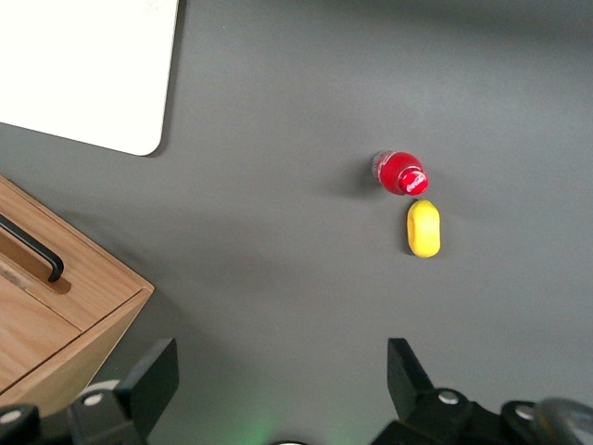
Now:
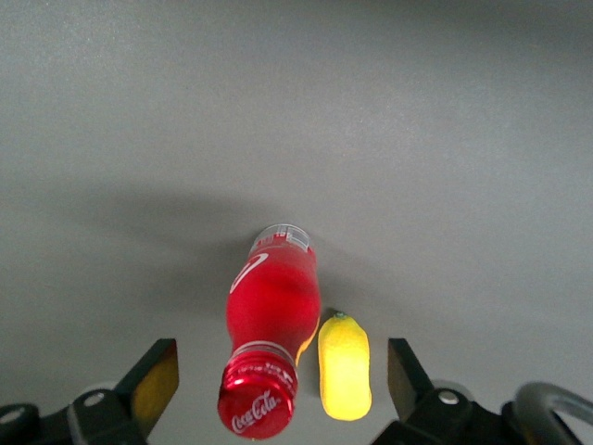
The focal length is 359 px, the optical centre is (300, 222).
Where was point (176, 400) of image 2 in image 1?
[323, 256]
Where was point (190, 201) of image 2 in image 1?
[338, 137]
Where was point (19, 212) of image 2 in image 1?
[246, 146]
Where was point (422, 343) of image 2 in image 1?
[468, 220]
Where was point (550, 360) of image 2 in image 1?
[548, 231]
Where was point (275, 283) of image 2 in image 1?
[405, 157]
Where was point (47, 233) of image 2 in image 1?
[259, 157]
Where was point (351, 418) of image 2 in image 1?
[429, 254]
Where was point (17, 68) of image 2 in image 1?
[252, 68]
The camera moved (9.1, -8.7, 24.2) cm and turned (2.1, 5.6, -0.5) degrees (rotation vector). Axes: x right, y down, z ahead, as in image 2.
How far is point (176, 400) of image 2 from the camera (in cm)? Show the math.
Match in image 1: (323, 256)
Lens distortion: small
With the camera's turn undone = (323, 256) rotated by (-2.1, -5.6, 0.5) degrees = (288, 269)
Parallax in y = 269 - 400 = -131 px
Pixels from centre = 269 - 222 = 47 px
Depth = (focal length · move down - pixels from centre · move ahead) / parallax = (359 · (-8.7) - 47 · 24.2) / (-131) = (-3123.3 - 1137.4) / (-131) = -4260.7 / (-131) = 32.5 cm
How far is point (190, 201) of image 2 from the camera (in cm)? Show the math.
Match in image 1: (338, 137)
Lens distortion: small
With the camera's turn undone = (338, 137) rotated by (-2.1, -5.6, 0.5) degrees = (303, 151)
Parallax in x = 303 - 190 = 113 px
Pixels from centre = 303 - 300 = 3 px
Depth = (focal length · move right - pixels from centre · move ahead) / parallax = (359 · 9.1 - 3 · 24.2) / 113 = (3266.9 - 72.6) / 113 = 3194.3 / 113 = 28.3 cm
